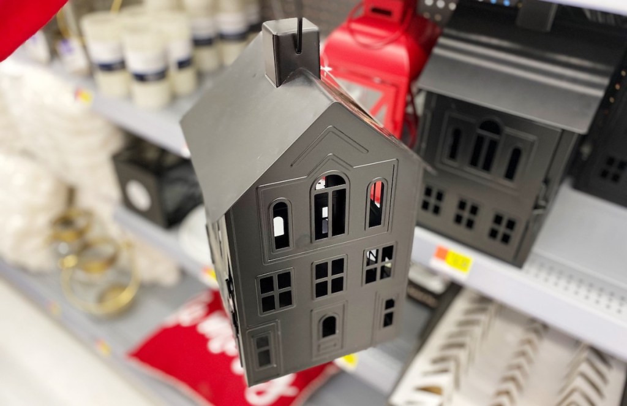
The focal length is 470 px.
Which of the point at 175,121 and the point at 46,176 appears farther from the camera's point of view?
the point at 46,176

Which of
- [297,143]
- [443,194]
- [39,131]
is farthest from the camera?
[39,131]

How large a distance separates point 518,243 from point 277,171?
541 mm

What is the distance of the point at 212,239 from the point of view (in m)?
0.47

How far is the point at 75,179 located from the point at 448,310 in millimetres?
1226

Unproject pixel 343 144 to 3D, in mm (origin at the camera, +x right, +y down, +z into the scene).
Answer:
(21, -41, 332)

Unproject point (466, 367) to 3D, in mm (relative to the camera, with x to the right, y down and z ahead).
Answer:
(309, 332, 957)

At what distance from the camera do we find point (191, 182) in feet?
4.67

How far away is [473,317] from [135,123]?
0.92 m

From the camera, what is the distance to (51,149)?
1537 millimetres

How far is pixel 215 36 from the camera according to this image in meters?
1.27

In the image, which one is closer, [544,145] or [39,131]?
[544,145]

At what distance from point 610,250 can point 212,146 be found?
728 millimetres

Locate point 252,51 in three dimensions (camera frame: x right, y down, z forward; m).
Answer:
(-0.05, -0.13, 0.41)

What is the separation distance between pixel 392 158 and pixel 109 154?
129 centimetres

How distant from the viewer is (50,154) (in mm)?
1564

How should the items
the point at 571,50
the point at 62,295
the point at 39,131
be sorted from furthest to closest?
the point at 62,295 → the point at 39,131 → the point at 571,50

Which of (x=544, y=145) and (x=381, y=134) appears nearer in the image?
(x=381, y=134)

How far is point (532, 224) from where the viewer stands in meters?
0.71

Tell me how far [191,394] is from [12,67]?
3.70 ft

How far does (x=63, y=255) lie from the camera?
5.82 feet

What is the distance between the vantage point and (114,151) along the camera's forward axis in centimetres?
145

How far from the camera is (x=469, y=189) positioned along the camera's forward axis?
2.43 ft
